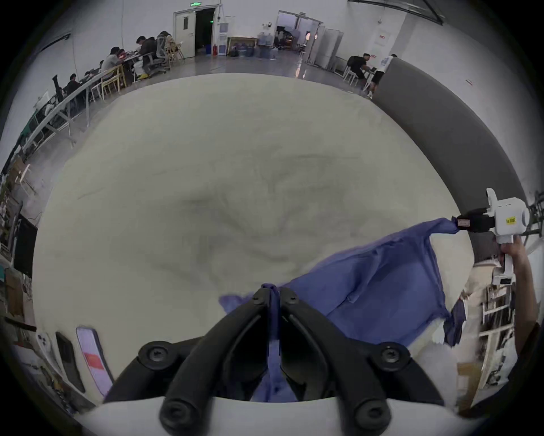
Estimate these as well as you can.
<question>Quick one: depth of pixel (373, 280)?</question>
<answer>~25.6 centimeters</answer>
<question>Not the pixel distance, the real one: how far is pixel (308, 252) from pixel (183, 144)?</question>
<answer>~39.0 centimeters</answer>
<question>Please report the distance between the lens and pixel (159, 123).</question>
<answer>~38.0 centimeters</answer>
